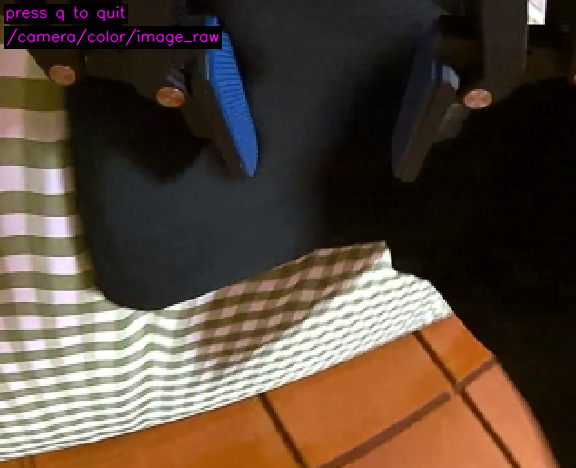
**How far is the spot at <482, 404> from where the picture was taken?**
Around 66.0 centimetres

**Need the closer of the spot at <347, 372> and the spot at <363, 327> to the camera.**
The spot at <363, 327>

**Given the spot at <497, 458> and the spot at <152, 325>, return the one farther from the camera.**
The spot at <497, 458>

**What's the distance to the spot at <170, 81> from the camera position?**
Around 7.6 centimetres

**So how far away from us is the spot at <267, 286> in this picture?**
Around 33.6 centimetres

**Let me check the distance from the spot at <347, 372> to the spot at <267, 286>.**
Around 41.0 centimetres

